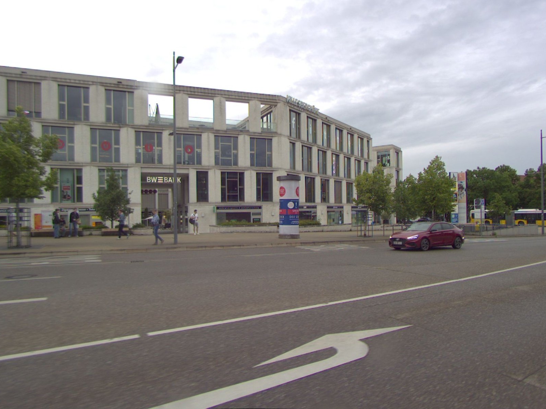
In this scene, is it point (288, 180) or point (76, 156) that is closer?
point (288, 180)

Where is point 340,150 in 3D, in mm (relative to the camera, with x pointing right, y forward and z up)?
(10478, 53539, 8235)

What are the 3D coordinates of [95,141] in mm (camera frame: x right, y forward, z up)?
(-18024, 33227, 6144)

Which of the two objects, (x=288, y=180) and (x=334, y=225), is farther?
(x=334, y=225)

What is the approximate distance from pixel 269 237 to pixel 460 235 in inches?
422

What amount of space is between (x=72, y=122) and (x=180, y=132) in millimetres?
10516

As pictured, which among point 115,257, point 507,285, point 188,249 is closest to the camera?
point 507,285

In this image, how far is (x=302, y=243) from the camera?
64.3 ft

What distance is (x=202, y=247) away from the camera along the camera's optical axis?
17288mm

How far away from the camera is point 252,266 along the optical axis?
1024 centimetres

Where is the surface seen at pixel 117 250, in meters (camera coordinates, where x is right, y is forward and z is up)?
(-7.25, 15.29, -2.04)

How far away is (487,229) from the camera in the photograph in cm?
3149

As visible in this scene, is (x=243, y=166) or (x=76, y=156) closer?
(x=76, y=156)

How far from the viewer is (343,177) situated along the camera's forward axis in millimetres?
54454

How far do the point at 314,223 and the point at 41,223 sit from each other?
71.0ft

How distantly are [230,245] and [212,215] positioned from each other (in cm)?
1979

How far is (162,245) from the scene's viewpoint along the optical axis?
16.6 m

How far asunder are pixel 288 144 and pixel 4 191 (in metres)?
31.0

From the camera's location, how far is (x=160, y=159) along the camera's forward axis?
35625mm

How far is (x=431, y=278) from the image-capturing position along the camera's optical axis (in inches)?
313

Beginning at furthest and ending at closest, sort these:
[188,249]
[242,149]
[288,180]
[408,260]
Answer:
1. [242,149]
2. [288,180]
3. [188,249]
4. [408,260]

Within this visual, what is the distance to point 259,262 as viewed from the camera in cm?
1111

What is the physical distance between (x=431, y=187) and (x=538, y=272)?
75.0 feet
